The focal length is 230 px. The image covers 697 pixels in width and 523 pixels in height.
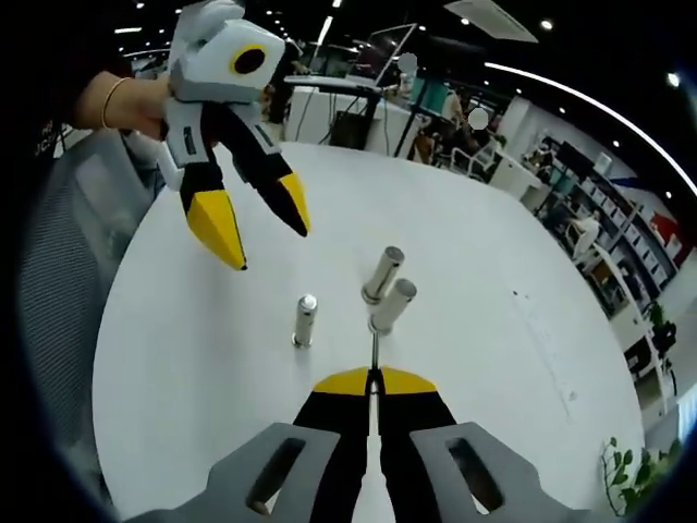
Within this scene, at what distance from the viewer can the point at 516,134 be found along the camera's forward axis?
400.4 centimetres

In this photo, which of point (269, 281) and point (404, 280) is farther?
point (269, 281)

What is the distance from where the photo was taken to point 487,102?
4033mm

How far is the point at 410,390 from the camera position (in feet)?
0.270

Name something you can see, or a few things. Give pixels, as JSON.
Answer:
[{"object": "thin cotter pin", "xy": [374, 353]}]

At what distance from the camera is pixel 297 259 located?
0.251 metres

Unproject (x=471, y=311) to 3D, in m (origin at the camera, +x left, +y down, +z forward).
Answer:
(-0.142, 0.060, 0.276)

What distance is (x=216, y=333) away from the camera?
0.543ft

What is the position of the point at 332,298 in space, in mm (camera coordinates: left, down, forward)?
(31, 33, 232)

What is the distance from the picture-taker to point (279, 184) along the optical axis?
14.9 centimetres

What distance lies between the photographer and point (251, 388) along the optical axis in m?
0.147

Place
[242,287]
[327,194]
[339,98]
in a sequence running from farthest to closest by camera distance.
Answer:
1. [339,98]
2. [327,194]
3. [242,287]

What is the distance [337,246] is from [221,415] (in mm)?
226

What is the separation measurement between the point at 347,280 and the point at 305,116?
1881mm

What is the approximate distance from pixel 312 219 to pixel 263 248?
87 millimetres

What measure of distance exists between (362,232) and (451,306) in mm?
156

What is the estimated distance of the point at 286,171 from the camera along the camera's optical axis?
0.159 meters

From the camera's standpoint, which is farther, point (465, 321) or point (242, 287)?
point (465, 321)
